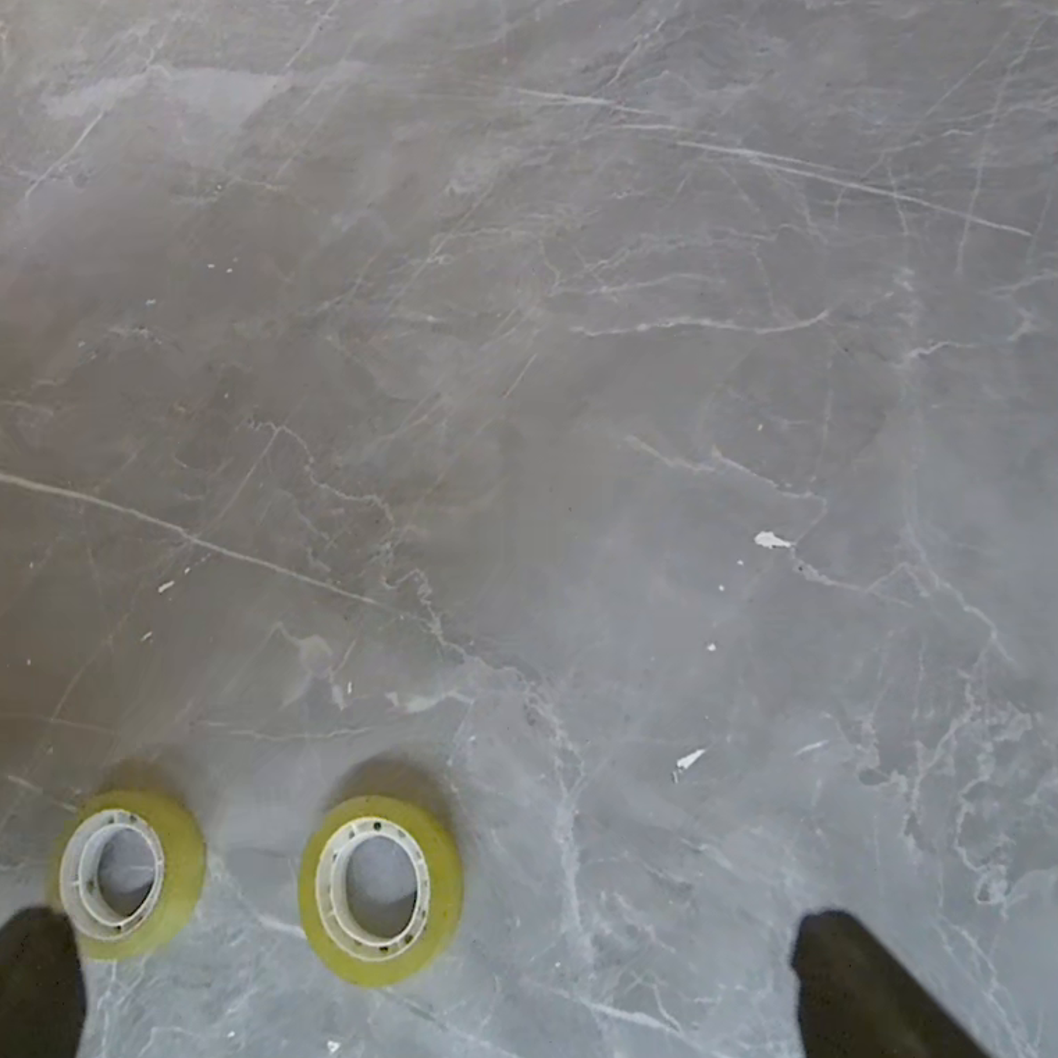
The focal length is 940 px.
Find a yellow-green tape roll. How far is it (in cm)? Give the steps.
Location: (373, 955)
Opposite edges: (298, 891), (462, 891)
Apparent size = 462 − 298 = 164 px
Actual size ≈ 4.8 cm
Distance = focal length × actual size / apparent size = 940 × 4.8 / 164 = 27.5 cm
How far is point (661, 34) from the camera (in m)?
0.371
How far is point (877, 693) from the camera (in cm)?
27.3
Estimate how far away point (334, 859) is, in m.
0.281
